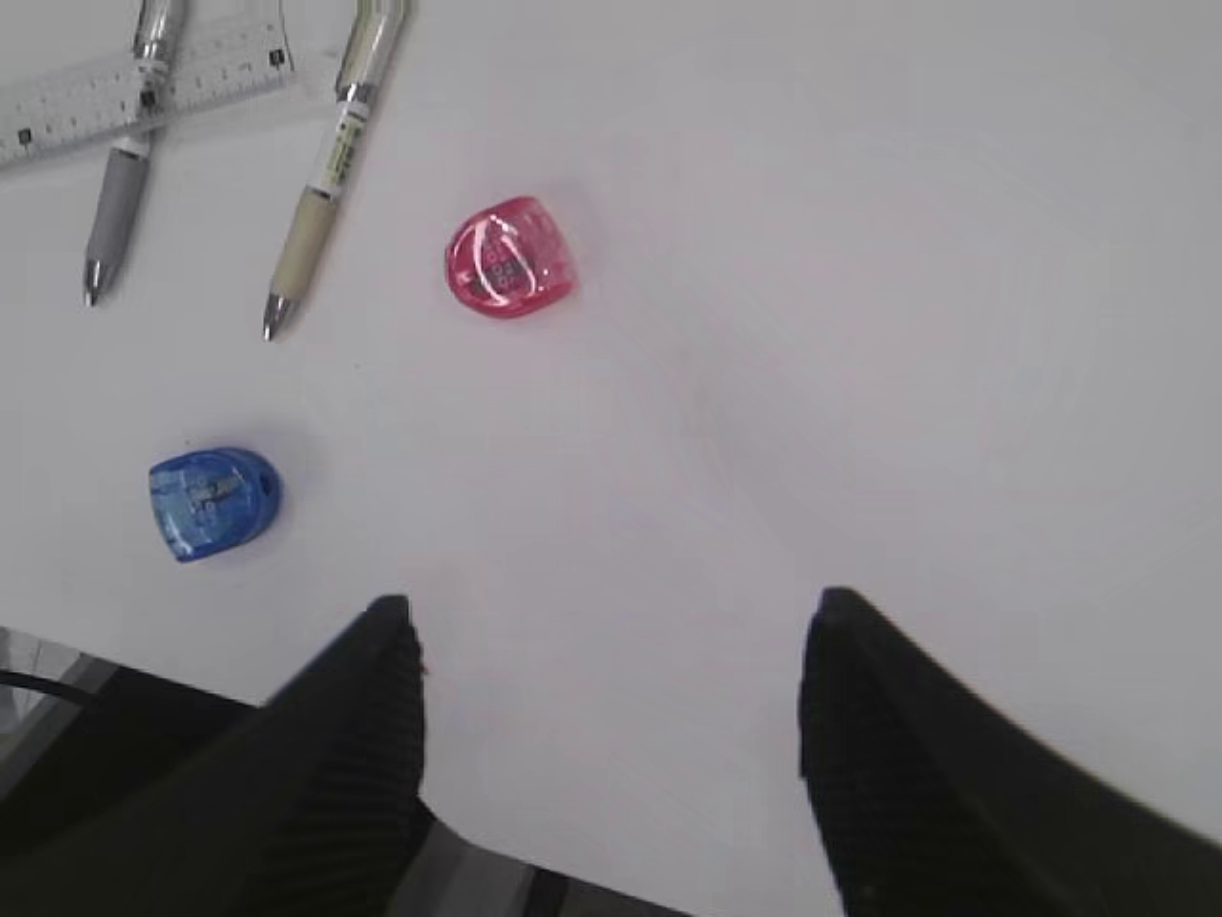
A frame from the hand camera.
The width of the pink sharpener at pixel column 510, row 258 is 43 mm.
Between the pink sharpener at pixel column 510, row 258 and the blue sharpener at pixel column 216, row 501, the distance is 132 mm.
